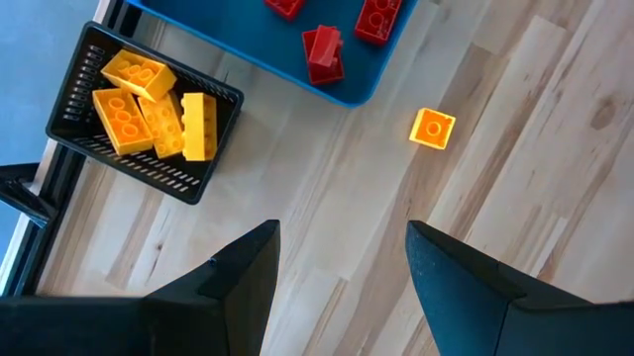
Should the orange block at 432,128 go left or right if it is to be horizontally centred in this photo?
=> left
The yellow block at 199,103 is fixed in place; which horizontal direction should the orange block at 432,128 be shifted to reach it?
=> left
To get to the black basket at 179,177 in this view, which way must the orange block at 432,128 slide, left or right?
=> left
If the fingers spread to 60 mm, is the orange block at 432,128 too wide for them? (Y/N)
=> N
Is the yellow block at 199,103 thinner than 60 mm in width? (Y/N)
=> Y
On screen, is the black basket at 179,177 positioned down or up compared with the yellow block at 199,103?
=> down
